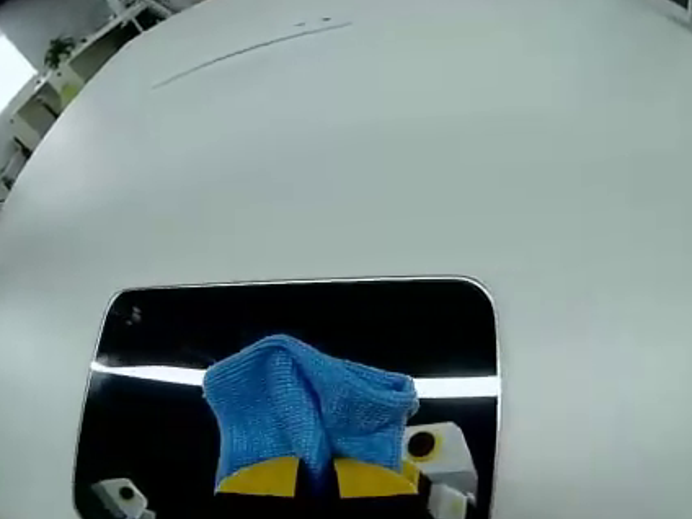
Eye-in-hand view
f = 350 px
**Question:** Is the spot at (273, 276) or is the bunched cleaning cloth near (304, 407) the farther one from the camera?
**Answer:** The spot at (273, 276).

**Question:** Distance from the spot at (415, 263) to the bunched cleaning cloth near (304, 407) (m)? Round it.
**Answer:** 0.09 m.

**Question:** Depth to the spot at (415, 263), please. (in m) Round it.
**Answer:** 0.16 m.

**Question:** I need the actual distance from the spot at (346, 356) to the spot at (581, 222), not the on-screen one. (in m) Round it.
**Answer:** 0.15 m.

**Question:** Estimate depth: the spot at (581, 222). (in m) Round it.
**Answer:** 0.16 m.

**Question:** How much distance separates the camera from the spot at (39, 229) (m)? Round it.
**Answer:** 0.28 m.

